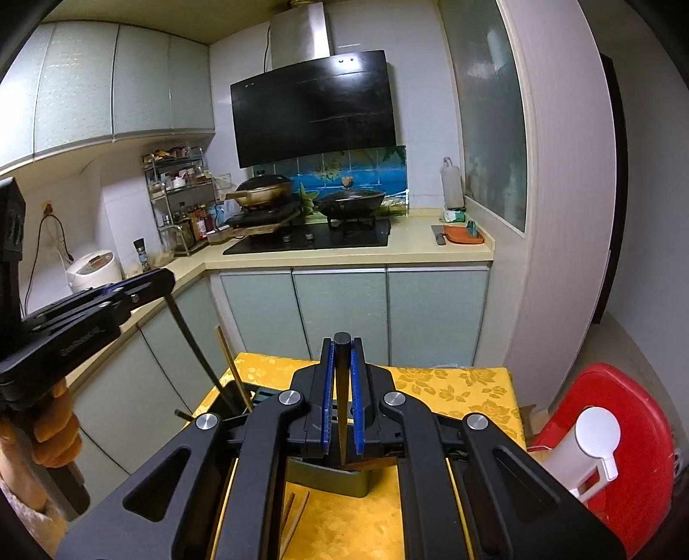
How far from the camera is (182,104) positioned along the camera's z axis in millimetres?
1020

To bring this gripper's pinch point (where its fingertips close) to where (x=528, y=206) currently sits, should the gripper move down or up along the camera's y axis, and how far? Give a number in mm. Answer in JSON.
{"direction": "up", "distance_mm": 223}

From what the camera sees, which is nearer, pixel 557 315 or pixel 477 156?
pixel 557 315

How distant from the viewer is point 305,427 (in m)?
0.068

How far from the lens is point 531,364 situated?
680 millimetres

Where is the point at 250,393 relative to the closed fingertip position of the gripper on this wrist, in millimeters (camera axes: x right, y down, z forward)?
(-133, 123, 212)

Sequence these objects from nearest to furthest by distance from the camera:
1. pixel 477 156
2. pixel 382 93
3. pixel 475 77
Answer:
pixel 475 77 < pixel 477 156 < pixel 382 93

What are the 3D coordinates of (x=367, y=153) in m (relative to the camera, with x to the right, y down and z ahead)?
(0.133, -0.676, 1.270)

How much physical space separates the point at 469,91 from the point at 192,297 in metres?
1.497

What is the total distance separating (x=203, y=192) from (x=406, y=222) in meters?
1.228

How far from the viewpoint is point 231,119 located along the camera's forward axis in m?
1.291

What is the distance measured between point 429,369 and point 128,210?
4.752 feet

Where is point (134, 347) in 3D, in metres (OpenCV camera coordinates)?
(-0.729, 0.227, 0.700)

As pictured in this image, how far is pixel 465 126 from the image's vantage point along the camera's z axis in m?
1.014

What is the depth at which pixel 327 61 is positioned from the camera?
0.959 meters

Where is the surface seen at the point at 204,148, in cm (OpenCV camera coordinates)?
(-87.7, -85.6, 137.3)

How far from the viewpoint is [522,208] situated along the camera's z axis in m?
0.566

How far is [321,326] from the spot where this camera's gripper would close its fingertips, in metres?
1.002

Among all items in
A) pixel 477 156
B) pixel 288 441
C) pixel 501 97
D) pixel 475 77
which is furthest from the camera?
pixel 477 156

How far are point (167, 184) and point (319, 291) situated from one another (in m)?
0.978

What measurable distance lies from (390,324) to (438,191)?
76.2cm

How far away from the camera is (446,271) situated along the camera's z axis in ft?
2.932

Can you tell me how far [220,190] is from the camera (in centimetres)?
151.2

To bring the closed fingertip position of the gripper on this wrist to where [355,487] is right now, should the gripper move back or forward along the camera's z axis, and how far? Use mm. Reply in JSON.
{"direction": "forward", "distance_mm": 150}

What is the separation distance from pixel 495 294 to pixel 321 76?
1.234 meters

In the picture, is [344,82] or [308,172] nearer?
[344,82]

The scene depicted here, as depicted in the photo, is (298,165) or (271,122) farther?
(298,165)
